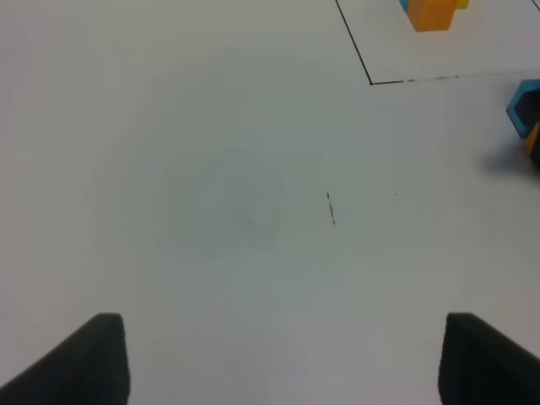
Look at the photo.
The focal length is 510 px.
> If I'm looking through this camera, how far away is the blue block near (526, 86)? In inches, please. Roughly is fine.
19 inches.
